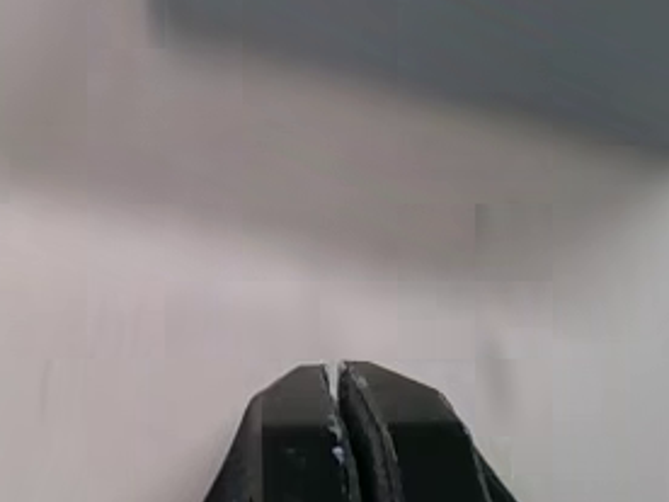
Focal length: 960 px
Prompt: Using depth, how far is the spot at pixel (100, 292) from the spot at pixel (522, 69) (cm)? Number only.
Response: 6

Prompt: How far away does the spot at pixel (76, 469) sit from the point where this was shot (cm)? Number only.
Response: 9

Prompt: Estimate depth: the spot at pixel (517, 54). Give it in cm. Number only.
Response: 12

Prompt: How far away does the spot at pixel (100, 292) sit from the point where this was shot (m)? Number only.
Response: 0.10

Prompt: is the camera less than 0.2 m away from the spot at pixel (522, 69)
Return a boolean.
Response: True

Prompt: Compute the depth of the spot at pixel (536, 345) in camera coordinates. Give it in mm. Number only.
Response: 110

